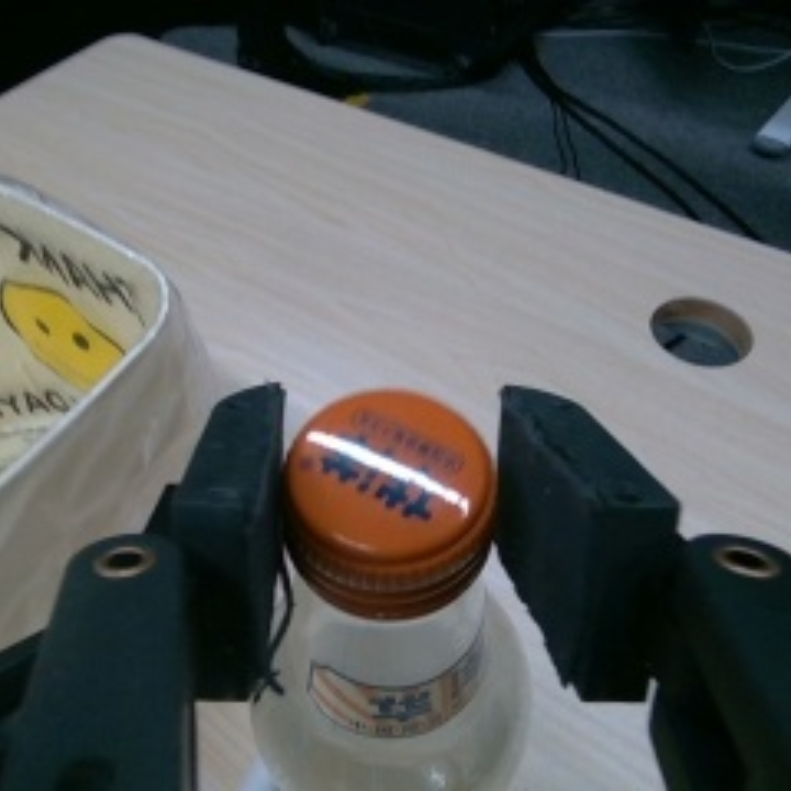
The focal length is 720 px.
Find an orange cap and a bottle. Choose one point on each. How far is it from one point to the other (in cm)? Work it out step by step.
Orange cap: pixel (390, 469), depth ≈ 9.0 cm
Bottle: pixel (433, 644), depth ≈ 9.4 cm
Difference in the image plane ≈ 2.4 cm
Depth difference = 9.4 - 9.0 = 0.4 cm
Straight-line distance = sqrt(difference in the image plane^2 + depth difference^2) = sqrt(2.4^2 + 0.4^2) = 2.4 cm
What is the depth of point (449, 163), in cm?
47.9
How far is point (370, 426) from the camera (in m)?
0.10
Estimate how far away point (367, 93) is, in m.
1.72
